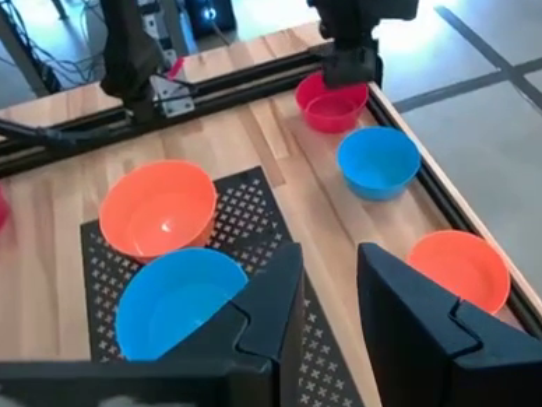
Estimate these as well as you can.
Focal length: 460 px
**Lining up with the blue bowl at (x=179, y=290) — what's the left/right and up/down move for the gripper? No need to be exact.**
left: 122 mm, then down: 183 mm

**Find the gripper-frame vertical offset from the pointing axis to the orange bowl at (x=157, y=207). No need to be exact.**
down: 139 mm

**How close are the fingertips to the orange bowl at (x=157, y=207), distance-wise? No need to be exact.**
about 432 mm

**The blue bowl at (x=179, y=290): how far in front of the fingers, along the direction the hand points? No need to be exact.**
about 275 mm

